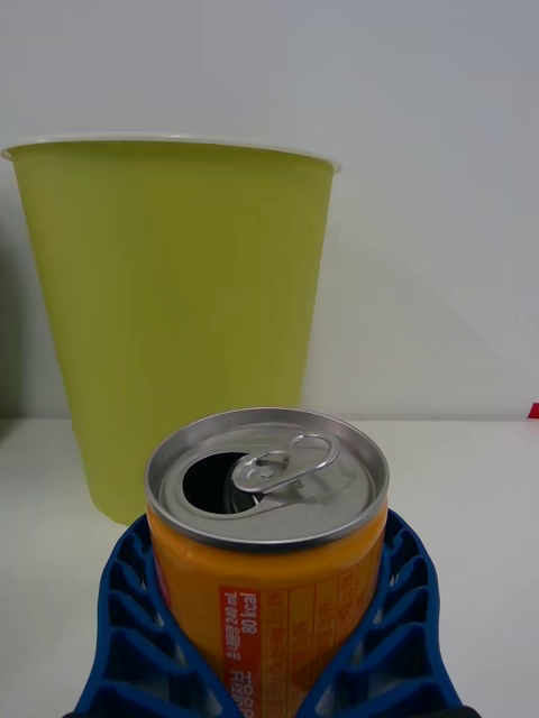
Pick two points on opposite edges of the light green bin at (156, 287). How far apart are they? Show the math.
Physical size ≈ 16.5 cm
Edge pixels: (54, 338), (318, 272)
Apparent size = √((318 - 54)² + (338 - 272)²) = 272 px
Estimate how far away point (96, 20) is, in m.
0.340
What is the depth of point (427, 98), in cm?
36.5
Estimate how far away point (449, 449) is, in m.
0.403
